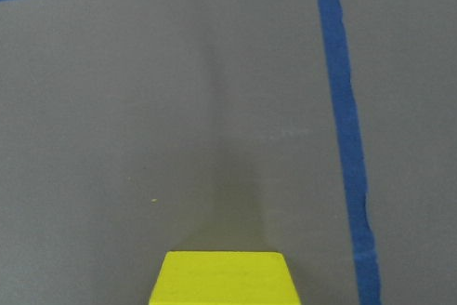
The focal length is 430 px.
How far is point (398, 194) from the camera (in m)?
0.18
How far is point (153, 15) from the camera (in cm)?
19.4
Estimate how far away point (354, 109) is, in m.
0.19
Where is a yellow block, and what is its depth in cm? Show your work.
Location: (197, 280)
Edge pixels: (157, 280), (292, 280)
Span in the image = 292 − 157 = 135 px
Actual span ≈ 5.0 cm
Distance from the camera = focal length × actual span ÷ span in the image = 430 × 5.0 ÷ 135 = 15.9 cm
